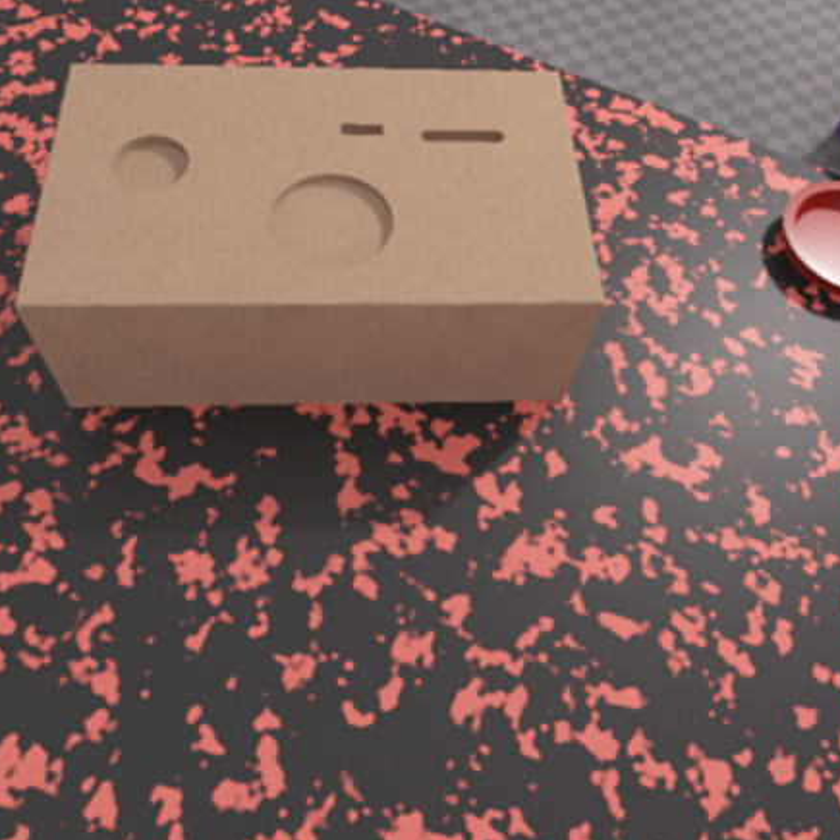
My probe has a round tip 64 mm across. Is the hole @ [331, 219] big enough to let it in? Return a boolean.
False
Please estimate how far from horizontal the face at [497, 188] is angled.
0 degrees
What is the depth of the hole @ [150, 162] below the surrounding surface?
4 mm
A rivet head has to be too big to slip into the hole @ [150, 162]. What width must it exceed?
22 mm
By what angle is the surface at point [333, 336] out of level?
90 degrees
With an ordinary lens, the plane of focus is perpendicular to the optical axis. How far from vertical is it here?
62 degrees
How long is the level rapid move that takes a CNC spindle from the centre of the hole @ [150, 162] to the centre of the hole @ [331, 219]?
57 mm
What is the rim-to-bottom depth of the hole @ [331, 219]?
3 mm
